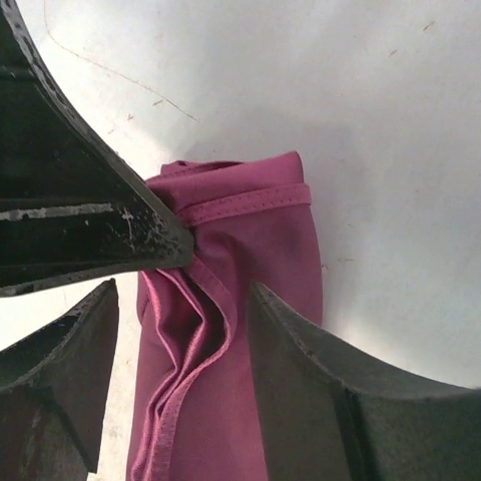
What's the lateral misalignment of the cloth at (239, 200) relative to the jaws? Tell me briefly. -> Close to 2.2 cm right.
